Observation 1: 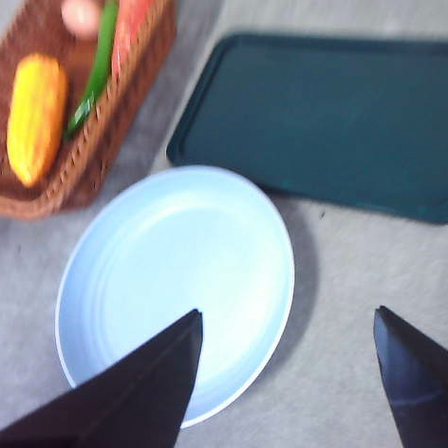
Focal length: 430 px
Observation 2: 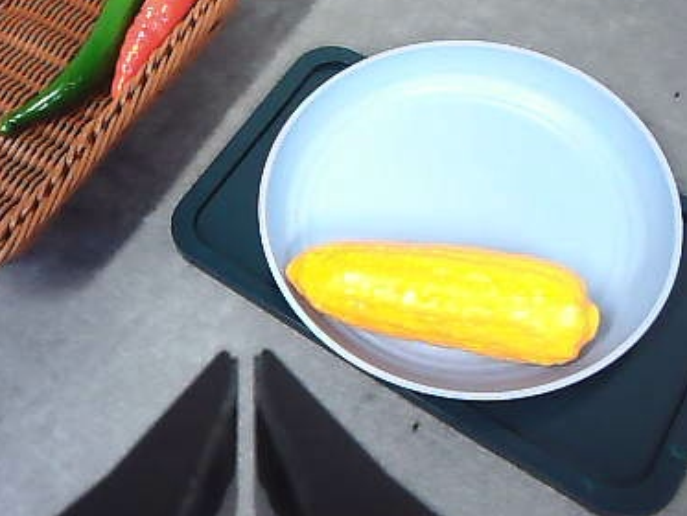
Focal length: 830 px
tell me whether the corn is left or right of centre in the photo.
right
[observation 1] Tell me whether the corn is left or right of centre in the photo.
left
